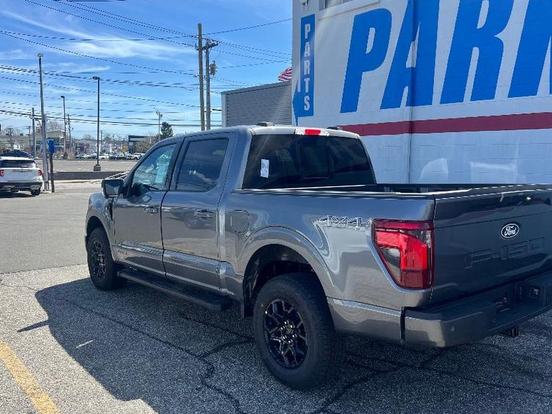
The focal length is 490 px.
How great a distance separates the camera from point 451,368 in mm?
3841

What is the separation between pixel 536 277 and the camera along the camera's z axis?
3.49 m

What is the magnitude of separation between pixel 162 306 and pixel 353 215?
3296mm

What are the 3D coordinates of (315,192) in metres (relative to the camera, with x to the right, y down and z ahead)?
(0.28, -0.10, 3.41)

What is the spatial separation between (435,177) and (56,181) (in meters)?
30.8

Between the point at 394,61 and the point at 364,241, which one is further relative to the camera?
the point at 394,61

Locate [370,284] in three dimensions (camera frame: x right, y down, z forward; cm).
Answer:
(58, 48, 296)

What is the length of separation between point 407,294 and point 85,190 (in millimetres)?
24915

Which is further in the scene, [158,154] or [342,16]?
[342,16]

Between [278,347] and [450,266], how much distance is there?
57.3 inches

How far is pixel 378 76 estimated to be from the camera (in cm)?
920

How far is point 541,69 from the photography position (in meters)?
6.66

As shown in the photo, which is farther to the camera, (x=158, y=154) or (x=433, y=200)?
(x=158, y=154)

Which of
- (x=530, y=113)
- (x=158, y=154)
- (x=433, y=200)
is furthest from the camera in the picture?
(x=530, y=113)

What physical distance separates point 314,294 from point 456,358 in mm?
1564

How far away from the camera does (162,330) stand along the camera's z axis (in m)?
4.80

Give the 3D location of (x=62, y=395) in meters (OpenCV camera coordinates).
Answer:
(-1.50, 1.33, 3.50)

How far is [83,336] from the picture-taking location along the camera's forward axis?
15.2ft

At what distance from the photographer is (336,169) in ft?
15.8

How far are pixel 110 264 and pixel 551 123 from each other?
6.15 m

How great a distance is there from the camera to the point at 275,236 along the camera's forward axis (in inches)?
142

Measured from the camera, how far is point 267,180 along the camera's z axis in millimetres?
4253

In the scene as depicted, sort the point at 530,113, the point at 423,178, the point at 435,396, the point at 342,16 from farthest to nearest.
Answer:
the point at 342,16, the point at 423,178, the point at 530,113, the point at 435,396
